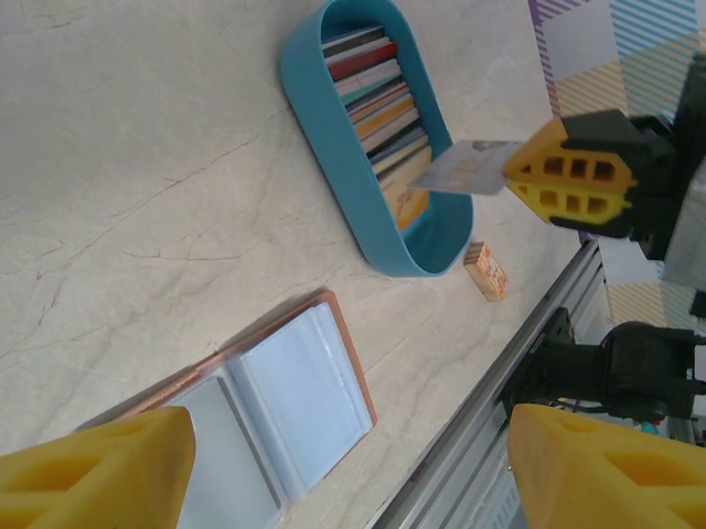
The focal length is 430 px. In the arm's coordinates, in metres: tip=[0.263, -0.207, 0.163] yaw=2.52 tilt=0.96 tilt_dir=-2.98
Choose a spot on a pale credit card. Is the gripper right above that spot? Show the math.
Pale credit card: pixel (463, 169)
Going straight down, the gripper lands at: (120, 381)
Gap right in the image ≈ 0.160 m
Gap up in the image ≈ 0.120 m
Image right, in the arm's axes = (cos(yaw), sin(yaw)) = (cos(2.52), sin(2.52)) = (-0.813, 0.582)
Image up, in the arm's axes = (-sin(yaw), cos(yaw)) = (-0.582, -0.813)
Move = gap right × image right + gap up × image up = 0.160 × (-0.813, 0.582) + 0.120 × (-0.582, -0.813) = (-0.200, -0.004) m
New position = tip + move = (0.263, -0.207) + (-0.200, -0.004) = (0.063, -0.211) m
Distance to move = √((-0.200)² + (-0.004)²) = 0.200 m
Lined up (within 0.02 m)? 0.200 ≥ 0.02, so no
